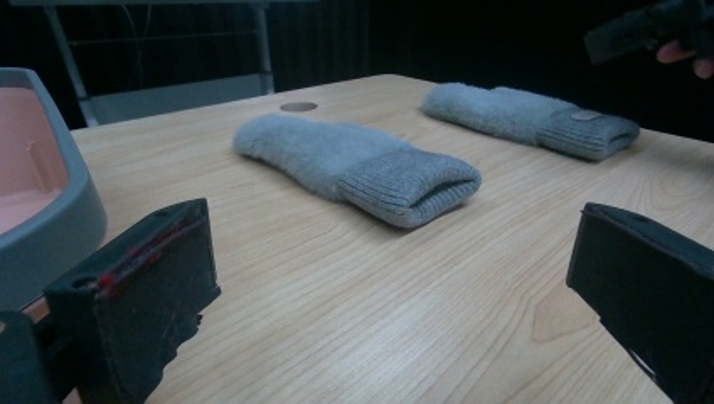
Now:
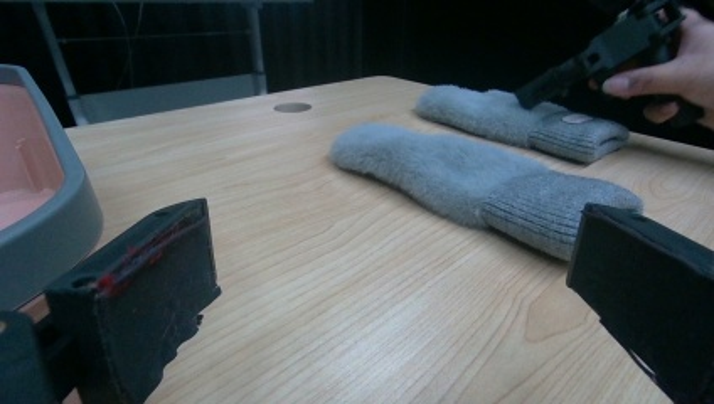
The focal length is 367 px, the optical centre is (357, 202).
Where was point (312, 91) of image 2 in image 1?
[318, 90]
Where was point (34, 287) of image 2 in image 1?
[39, 287]
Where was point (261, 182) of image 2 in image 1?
[267, 182]
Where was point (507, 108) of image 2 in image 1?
[515, 105]
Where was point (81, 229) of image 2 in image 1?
[85, 230]
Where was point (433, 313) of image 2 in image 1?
[438, 313]
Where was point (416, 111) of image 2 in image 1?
[423, 110]
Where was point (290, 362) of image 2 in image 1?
[294, 362]
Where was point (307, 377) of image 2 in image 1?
[311, 377]
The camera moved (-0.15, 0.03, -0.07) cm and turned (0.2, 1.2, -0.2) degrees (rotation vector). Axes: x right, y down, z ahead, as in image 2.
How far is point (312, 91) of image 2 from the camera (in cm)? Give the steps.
Match in image 1: (318, 90)
Lens distortion: small
With the camera's turn undone = (318, 90) rotated by (-0.2, -1.2, 0.2) degrees = (311, 91)
Shift in x = 311 - 312 = -1 px, too small to triangulate
Depth by eye: about 56.6 cm
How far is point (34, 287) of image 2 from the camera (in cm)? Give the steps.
Match in image 1: (39, 287)
Lens distortion: small
With the camera's turn undone = (39, 287) rotated by (-0.2, -1.2, 0.2) degrees = (25, 289)
Shift in x = 25 - 34 = -9 px, too small to triangulate
Depth by eye: about 8.3 cm
